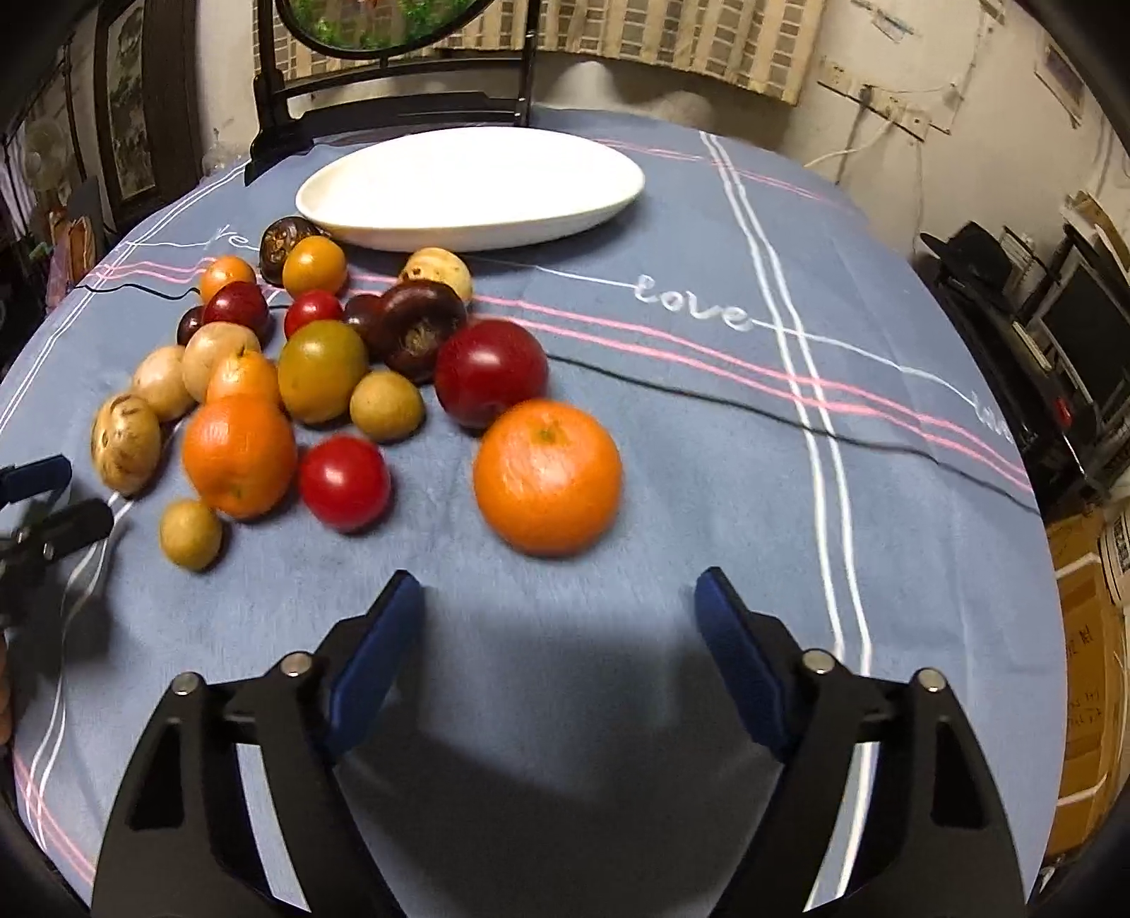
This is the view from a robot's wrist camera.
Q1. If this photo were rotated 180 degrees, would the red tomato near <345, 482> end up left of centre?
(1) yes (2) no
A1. (2)

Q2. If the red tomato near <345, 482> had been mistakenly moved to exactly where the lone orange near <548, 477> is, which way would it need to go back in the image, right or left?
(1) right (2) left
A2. (2)

